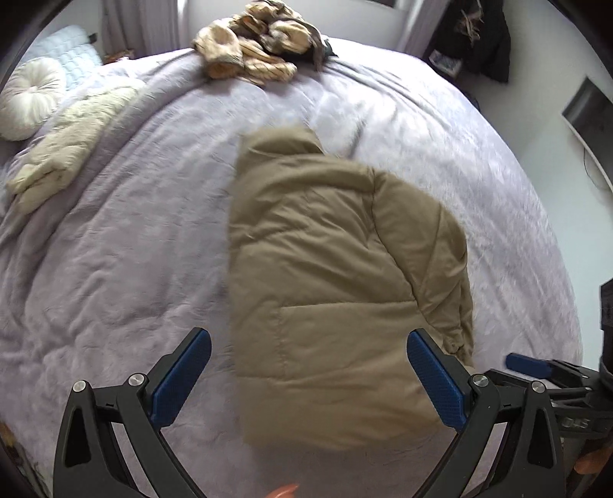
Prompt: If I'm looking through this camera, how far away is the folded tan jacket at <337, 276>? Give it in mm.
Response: 199 millimeters

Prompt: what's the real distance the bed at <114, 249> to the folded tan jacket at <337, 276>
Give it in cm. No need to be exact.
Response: 36 centimeters

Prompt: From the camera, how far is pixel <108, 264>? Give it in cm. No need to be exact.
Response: 28 centimeters

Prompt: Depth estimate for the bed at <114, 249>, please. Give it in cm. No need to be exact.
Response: 29 centimeters

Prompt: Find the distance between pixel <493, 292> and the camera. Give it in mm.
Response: 351 millimeters

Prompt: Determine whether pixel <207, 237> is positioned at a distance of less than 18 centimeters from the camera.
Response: nope

